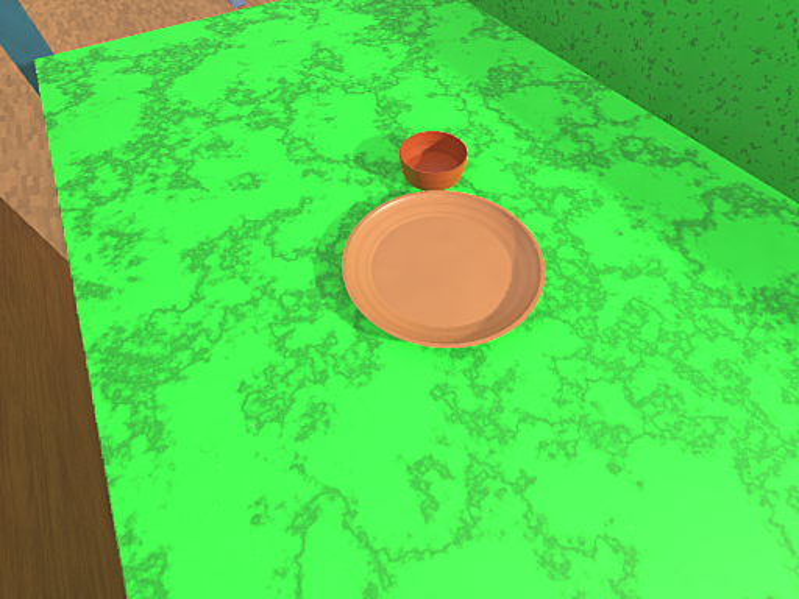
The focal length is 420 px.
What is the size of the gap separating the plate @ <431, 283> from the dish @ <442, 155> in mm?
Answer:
12 mm
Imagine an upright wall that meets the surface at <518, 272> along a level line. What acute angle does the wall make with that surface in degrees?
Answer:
71 degrees
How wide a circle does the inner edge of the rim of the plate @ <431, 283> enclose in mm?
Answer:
184 mm
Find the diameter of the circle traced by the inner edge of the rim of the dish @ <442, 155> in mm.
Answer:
74 mm
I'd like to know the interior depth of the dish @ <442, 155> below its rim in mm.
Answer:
26 mm
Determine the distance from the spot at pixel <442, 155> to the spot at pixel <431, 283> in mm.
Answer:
194 mm
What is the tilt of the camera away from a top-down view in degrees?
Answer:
34 degrees
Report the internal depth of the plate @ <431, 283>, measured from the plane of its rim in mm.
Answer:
12 mm
